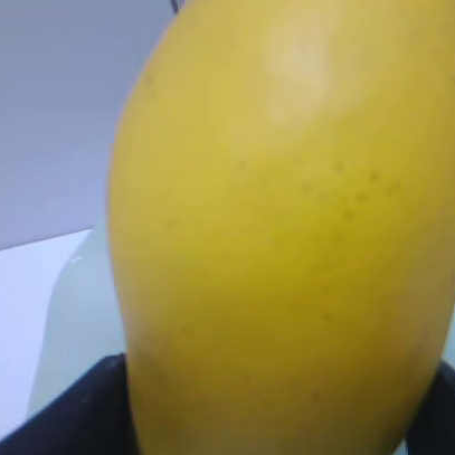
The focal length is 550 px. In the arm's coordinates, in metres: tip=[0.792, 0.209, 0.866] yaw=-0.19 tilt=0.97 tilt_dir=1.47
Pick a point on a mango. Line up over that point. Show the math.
Mango: pixel (296, 257)
Spot straight below the gripper: (269, 410)
Gap right in the image: about 0.010 m
Gap up in the image: about 0.001 m
Image right, in the arm's axes = (cos(yaw), sin(yaw)) = (cos(-0.19), sin(-0.19)) = (0.982, -0.189)
Image up, in the arm's axes = (-sin(yaw), cos(yaw)) = (0.189, 0.982)
Move = gap right * image right + gap up * image up = 0.010 * (0.982, -0.189) + 0.001 * (0.189, 0.982) = (0.010, -0.001) m
Goal = tip + move = (0.792, 0.209) + (0.010, -0.001) = (0.802, 0.208) m
Length of the move = sqrt(0.010^2 + (-0.001)^2) = 0.010 m
Lined up before moving (within 0.02 m)? 0.010 < 0.02, so yes
